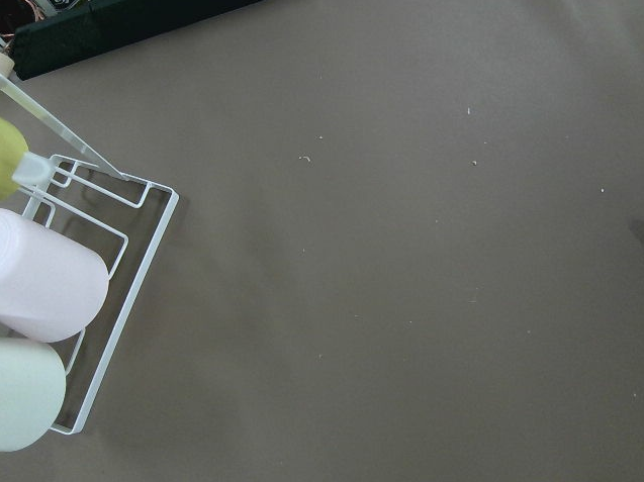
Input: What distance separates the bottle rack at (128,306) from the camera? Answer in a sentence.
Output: Measured from the camera, the bottle rack at (128,306) is 42.7 centimeters away.
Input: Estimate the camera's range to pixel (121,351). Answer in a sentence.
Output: Seen from the camera, pixel (121,351) lies at a depth of 42.1 centimeters.
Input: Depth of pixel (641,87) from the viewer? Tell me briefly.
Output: The photo places pixel (641,87) at a depth of 46.2 centimeters.
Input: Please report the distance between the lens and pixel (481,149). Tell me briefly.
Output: In camera coordinates, pixel (481,149) has a depth of 45.4 centimeters.
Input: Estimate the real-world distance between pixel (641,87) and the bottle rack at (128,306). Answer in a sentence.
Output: Pixel (641,87) and the bottle rack at (128,306) sit about 53.6 centimeters from each other.
